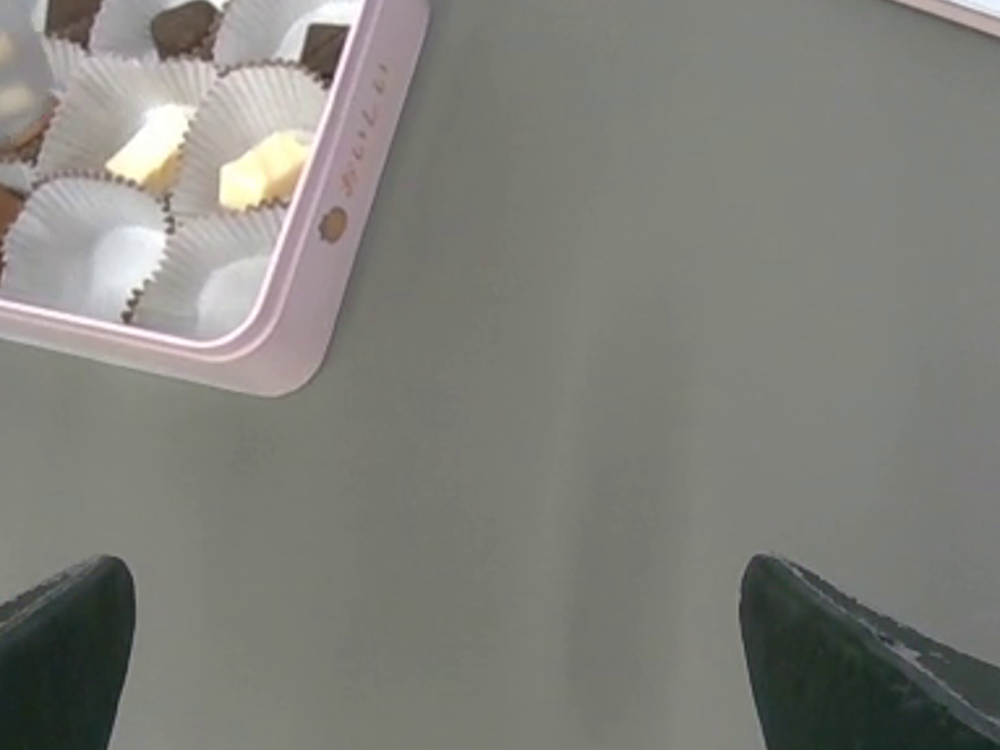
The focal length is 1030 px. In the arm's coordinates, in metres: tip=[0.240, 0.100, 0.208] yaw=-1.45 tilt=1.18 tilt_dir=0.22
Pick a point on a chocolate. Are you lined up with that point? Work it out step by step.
Chocolate: at (184, 24)
Spot straight below the gripper: (576, 673)
Offset right in the image ~ -0.144 m
Offset up in the image ~ 0.251 m
Image right, in the arm's axes = (cos(yaw), sin(yaw)) = (cos(-1.45), sin(-1.45)) = (0.121, -0.993)
Image up, in the arm's axes = (-sin(yaw), cos(yaw)) = (0.993, 0.121)
Move = offset right * image right + offset up * image up = -0.144 * (0.121, -0.993) + 0.251 * (0.993, 0.121) = (0.232, 0.173) m
Target = tip + move = (0.240, 0.100) + (0.232, 0.173) = (0.472, 0.273) m
Length of the move = sqrt(0.232**2 + 0.173**2) = 0.289 m
Lined up (within 0.02 m)? 0.289 >= 0.02, so no
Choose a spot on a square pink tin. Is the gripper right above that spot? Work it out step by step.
Square pink tin: at (278, 348)
Spot straight below the gripper: (576, 673)
Offset right in the image ~ -0.093 m
Offset up in the image ~ 0.105 m
Image right, in the arm's axes = (cos(yaw), sin(yaw)) = (cos(-1.45), sin(-1.45)) = (0.121, -0.993)
Image up, in the arm's axes = (-sin(yaw), cos(yaw)) = (0.993, 0.121)
Move = offset right * image right + offset up * image up = -0.093 * (0.121, -0.993) + 0.105 * (0.993, 0.121) = (0.093, 0.105) m
Target = tip + move = (0.240, 0.100) + (0.093, 0.105) = (0.333, 0.205) m
Length of the move = sqrt(0.093**2 + 0.105**2) = 0.140 m
Lined up (within 0.02 m)? 0.140 >= 0.02, so no
